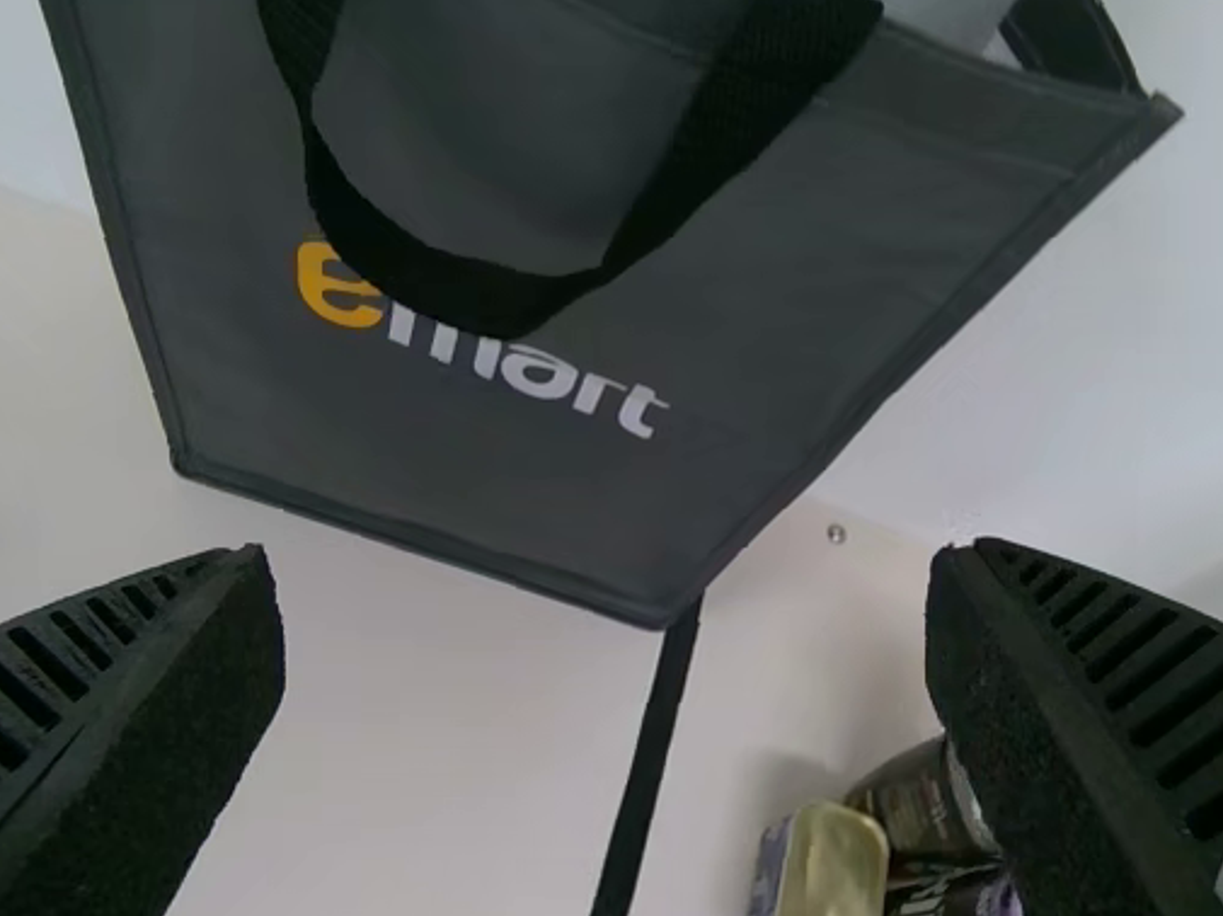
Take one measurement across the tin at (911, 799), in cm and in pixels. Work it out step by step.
Physical size ~ 5.6 cm
Edge pixels: (891, 758), (942, 860)
Size in the image = sqrt((942 - 891)**2 + (860 - 758)**2) = 114 px
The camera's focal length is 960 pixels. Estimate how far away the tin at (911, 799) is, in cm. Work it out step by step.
Distance = focal length * physical size / size in the image = 960 * 5.6 / 114 = 47.2 cm
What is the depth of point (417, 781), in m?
0.484
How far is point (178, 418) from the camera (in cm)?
46.7
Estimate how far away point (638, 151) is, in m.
0.249
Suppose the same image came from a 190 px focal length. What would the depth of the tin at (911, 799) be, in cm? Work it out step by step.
Distance = focal length * physical size / size in the image = 190 * 5.6 / 114 = 9.3 cm
